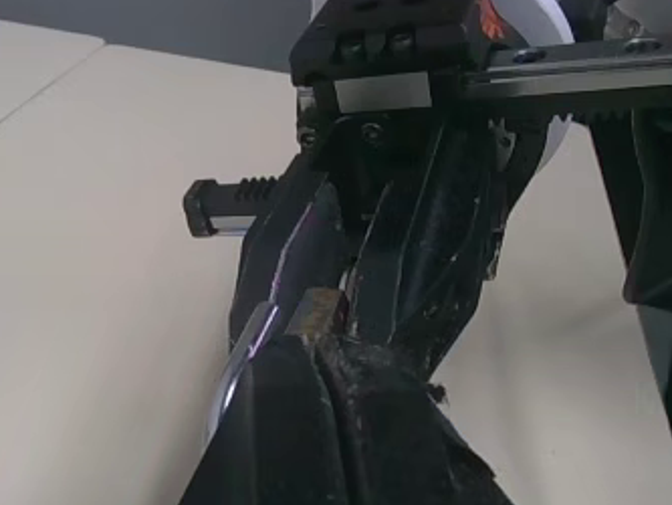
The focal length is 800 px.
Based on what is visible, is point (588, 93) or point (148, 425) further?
point (148, 425)

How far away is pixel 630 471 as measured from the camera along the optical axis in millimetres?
307

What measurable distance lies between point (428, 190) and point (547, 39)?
0.170 feet

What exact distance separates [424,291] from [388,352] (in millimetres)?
39

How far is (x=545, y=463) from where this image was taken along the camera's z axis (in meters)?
0.300

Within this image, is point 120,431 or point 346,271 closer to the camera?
point 346,271

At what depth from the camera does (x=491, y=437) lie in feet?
1.007

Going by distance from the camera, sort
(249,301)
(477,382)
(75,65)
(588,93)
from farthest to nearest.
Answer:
(75,65) → (477,382) → (588,93) → (249,301)

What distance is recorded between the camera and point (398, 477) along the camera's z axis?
67 millimetres

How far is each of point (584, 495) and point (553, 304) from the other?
4.67 inches

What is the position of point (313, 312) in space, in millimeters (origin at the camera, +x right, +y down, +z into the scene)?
(-3, 9, 114)

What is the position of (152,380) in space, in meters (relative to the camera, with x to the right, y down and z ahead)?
(-0.070, 0.049, 0.299)

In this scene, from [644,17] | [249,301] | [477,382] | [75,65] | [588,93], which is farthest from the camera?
[75,65]

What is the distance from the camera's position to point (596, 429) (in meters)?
0.323

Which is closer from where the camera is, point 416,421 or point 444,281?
point 416,421

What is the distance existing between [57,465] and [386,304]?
0.185m

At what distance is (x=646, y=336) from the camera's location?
0.397m

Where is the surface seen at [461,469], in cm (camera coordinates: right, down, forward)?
(1.1, 1.9, 7.0)

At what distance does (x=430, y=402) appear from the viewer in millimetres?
76

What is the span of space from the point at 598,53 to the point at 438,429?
95 mm

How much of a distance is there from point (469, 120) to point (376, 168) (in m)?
0.020

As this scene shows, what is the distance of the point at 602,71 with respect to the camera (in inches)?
5.65

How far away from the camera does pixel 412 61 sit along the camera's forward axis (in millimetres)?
148
